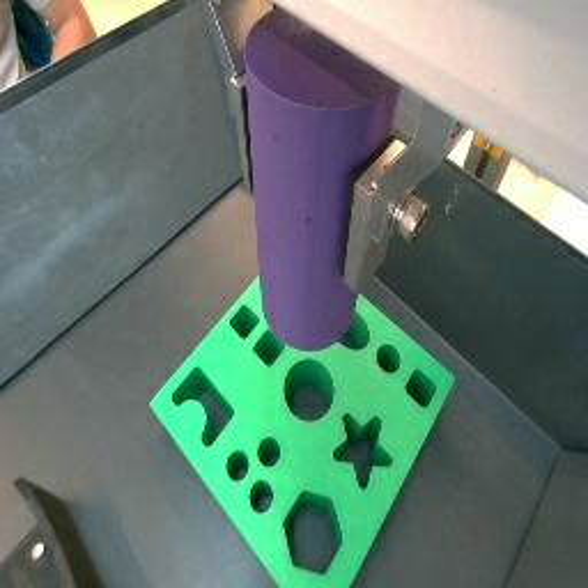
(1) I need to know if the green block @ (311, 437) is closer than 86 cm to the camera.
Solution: Yes.
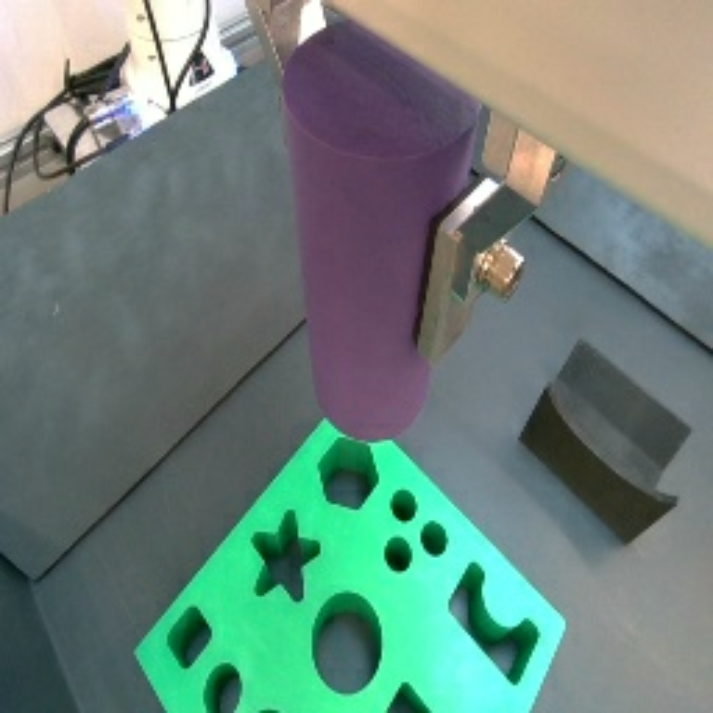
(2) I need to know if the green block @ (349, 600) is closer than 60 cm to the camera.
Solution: Yes.
